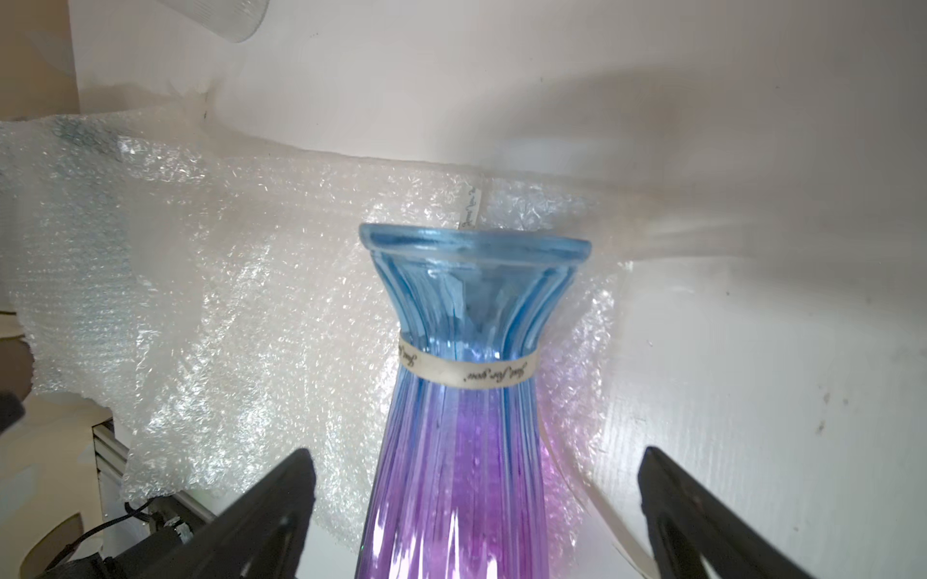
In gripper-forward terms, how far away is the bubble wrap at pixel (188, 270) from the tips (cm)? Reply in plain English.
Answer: The forward distance from the fingertips along the gripper's axis to the bubble wrap at pixel (188, 270) is 23.7 cm.
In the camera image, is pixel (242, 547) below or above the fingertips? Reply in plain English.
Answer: In the camera image, pixel (242, 547) is below the fingertips.
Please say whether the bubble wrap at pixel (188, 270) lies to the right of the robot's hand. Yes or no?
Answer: no
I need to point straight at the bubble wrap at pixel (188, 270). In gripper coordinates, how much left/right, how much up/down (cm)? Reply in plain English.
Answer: Aligning the claw with the bubble wrap at pixel (188, 270) in the gripper frame takes 28.8 cm to the left and 4.7 cm down.
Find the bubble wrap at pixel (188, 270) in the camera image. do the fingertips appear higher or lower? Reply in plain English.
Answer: The fingertips are lower in the camera image.
